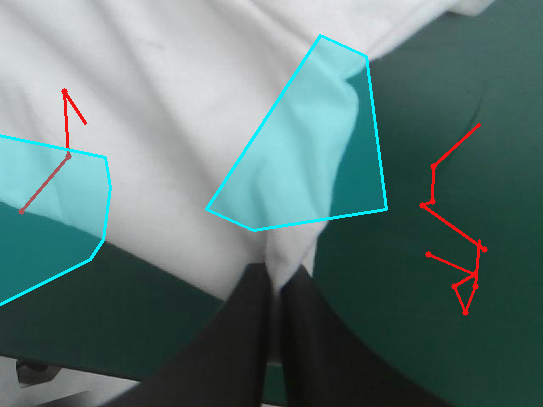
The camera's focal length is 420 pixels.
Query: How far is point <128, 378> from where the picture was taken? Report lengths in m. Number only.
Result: 0.200
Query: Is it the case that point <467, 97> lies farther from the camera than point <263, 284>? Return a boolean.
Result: true
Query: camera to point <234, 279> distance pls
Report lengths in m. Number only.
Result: 0.132
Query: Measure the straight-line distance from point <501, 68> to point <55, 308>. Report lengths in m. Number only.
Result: 0.199
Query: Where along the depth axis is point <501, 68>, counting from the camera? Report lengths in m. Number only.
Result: 0.134
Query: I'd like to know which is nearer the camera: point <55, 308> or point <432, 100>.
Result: point <432, 100>
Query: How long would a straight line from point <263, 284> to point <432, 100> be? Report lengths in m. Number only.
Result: 0.085
